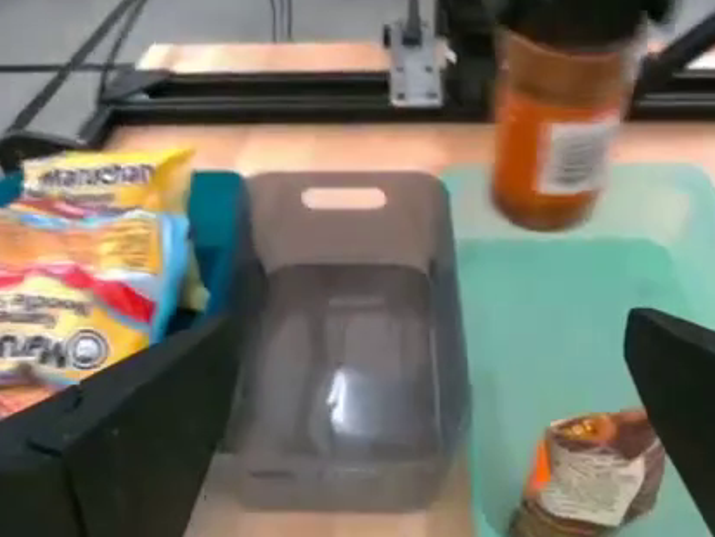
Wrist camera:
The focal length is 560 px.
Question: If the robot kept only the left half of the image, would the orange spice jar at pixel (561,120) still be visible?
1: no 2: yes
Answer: 1

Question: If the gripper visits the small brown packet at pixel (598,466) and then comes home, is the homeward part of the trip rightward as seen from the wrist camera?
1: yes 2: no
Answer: 2

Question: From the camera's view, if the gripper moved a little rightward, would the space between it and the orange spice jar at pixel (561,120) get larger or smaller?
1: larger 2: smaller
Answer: 2

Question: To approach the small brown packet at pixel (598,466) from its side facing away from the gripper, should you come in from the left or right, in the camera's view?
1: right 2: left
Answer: 1

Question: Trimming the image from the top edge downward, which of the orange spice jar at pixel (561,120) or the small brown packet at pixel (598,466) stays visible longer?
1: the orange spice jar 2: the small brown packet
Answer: 2

